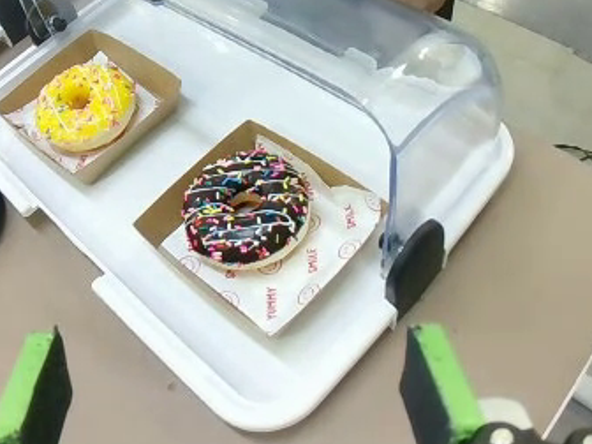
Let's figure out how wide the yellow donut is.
9.1 centimeters
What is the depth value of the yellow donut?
56.7 centimeters
